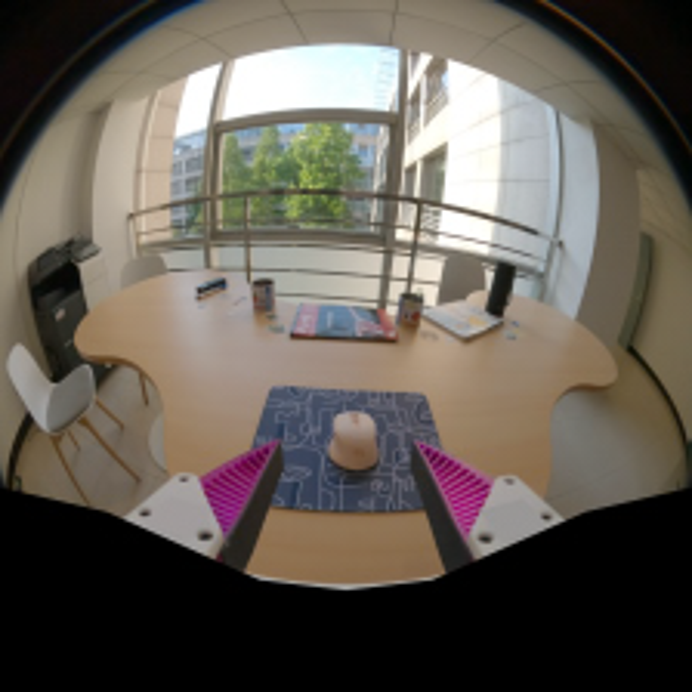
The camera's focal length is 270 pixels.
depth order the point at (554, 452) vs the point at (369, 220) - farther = point at (369, 220)
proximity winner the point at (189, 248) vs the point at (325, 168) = point at (325, 168)
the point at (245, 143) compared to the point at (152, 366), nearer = point at (152, 366)
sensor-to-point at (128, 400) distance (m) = 1.3
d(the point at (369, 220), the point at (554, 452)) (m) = 2.0
